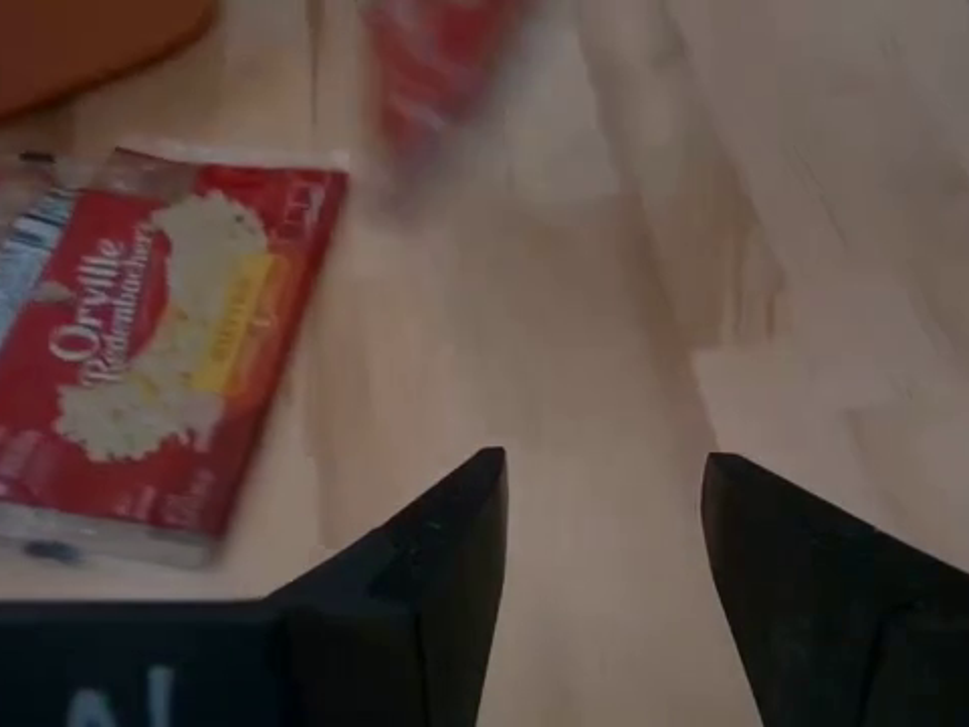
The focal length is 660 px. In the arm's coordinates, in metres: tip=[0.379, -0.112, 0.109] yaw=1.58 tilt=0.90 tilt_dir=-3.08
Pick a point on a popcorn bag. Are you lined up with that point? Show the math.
Popcorn bag: pixel (95, 376)
Spot straight below the gripper: (612, 616)
Gap right in the image ~ -0.186 m
Gap up in the image ~ 0.082 m
Image right, in the arm's axes = (cos(yaw), sin(yaw)) = (cos(1.58), sin(1.58)) = (-0.009, 1.000)
Image up, in the arm's axes = (-sin(yaw), cos(yaw)) = (-1.000, -0.009)
Move = gap right * image right + gap up * image up = -0.186 * (-0.009, 1.000) + 0.082 * (-1.000, -0.009) = (-0.080, -0.187) m
Target = tip + move = (0.379, -0.112) + (-0.080, -0.187) = (0.299, -0.299) m
Distance to move = sqrt((-0.080)**2 + (-0.187)**2) = 0.203 m
Lined up (within 0.02 m)? 0.203 >= 0.02, so no
